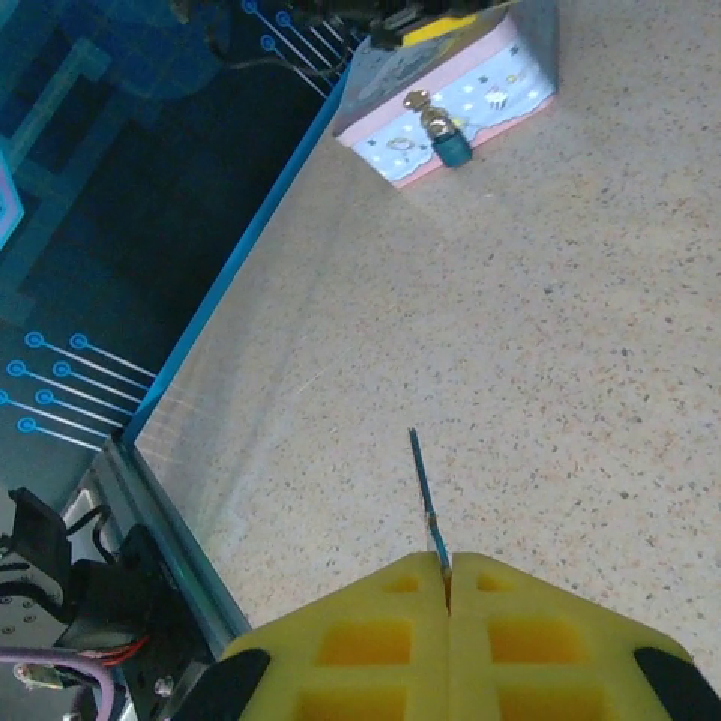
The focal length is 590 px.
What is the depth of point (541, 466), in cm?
30.3
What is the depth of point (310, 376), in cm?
48.5
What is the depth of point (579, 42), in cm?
45.1
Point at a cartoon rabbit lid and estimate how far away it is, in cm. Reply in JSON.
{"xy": [380, 75], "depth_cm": 47.5}
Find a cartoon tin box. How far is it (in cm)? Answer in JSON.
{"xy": [490, 74], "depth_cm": 41.8}
